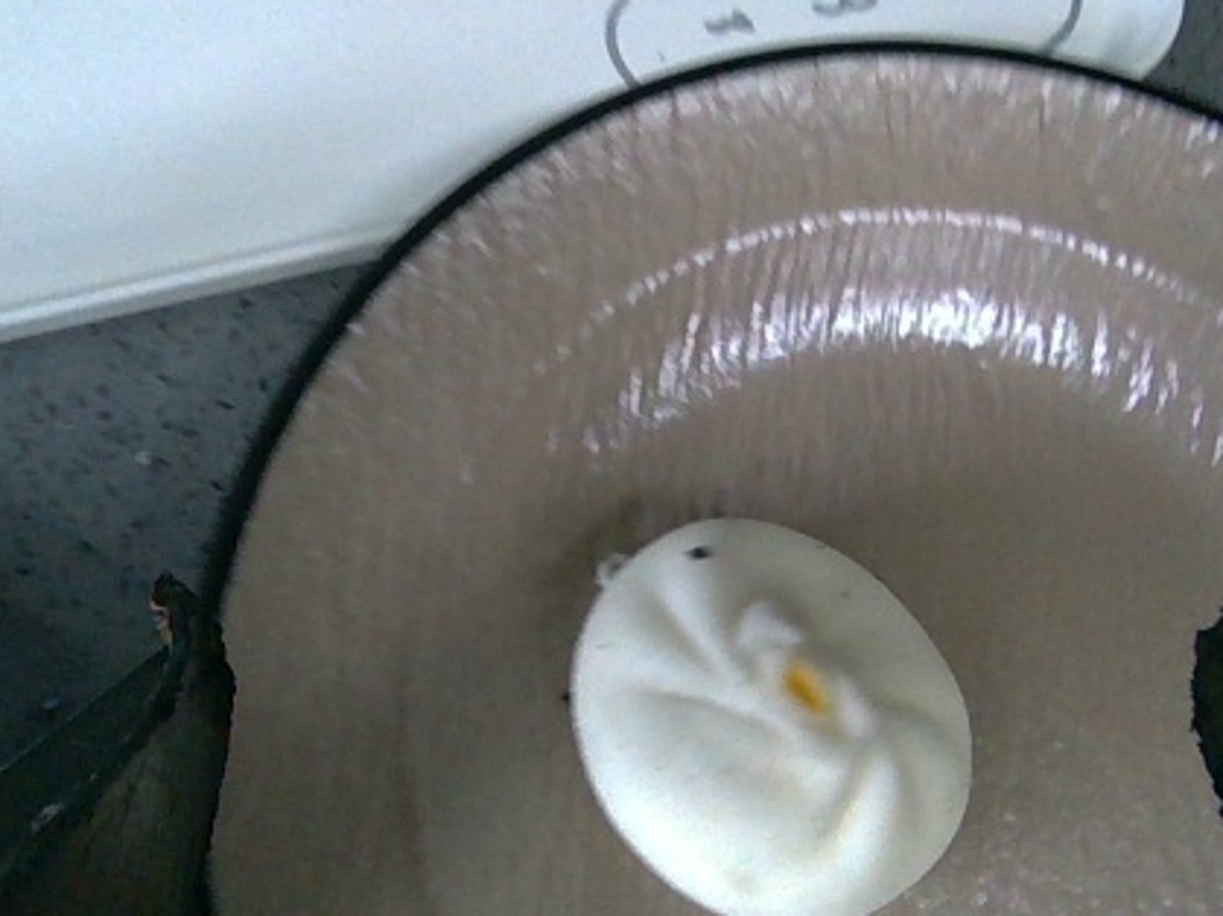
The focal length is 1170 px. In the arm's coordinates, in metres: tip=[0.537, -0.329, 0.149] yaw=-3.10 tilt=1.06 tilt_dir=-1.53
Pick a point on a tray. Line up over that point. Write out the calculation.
Tray: pixel (249, 30)
Where the gripper would land: (648, 820)
Error right in the image ≈ -0.083 m
Error up in the image ≈ 0.169 m
Image right, in the arm's axes = (cos(yaw), sin(yaw)) = (cos(-3.10), sin(-3.10)) = (-0.999, -0.042)
Image up, in the arm's axes = (-sin(yaw), cos(yaw)) = (0.042, -0.999)
Move = error right × image right + error up × image up = -0.083 × (-0.999, -0.042) + 0.169 × (0.042, -0.999) = (0.090, -0.165) m
Target = tip + move = (0.537, -0.329) + (0.090, -0.165) = (0.627, -0.494) m
Distance to move = √(0.090² + (-0.165)²) = 0.188 m
Lined up already (within 0.02 m)? 0.188 ≥ 0.02, so no
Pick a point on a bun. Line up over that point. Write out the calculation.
Bun: pixel (772, 722)
Where the gripper would land: (648, 820)
Error right in the image ≈ 0.016 m
Error up in the image ≈ 0.012 m
Image right, in the arm's axes = (cos(yaw), sin(yaw)) = (cos(-3.10), sin(-3.10)) = (-0.999, -0.042)
Image up, in the arm's axes = (-sin(yaw), cos(yaw)) = (0.042, -0.999)
Move = error right × image right + error up × image up = 0.016 × (-0.999, -0.042) + 0.012 × (0.042, -0.999) = (-0.015, -0.013) m
Target = tip + move = (0.537, -0.329) + (-0.015, -0.013) = (0.522, -0.342) m
Distance to move = √((-0.015)² + (-0.013)²) = 0.01985 m
Lined up already (within 0.02 m)? 0.01985 < 0.02, so yes
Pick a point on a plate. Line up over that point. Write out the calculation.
Plate: pixel (1034, 290)
Where the gripper would land: (648, 820)
Error right in the image ≈ 0.066 m
Error up in the image ≈ 0.086 m
Image right, in the arm's axes = (cos(yaw), sin(yaw)) = (cos(-3.10), sin(-3.10)) = (-0.999, -0.042)
Image up, in the arm's axes = (-sin(yaw), cos(yaw)) = (0.042, -0.999)
Move = error right × image right + error up × image up = 0.066 × (-0.999, -0.042) + 0.086 × (0.042, -0.999) = (-0.062, -0.089) m
Target = tip + move = (0.537, -0.329) + (-0.062, -0.089) = (0.475, -0.418) m
Distance to move = √((-0.062)² + (-0.089)²) = 0.108 m
Lined up already (within 0.02 m)? 0.108 ≥ 0.02, so no
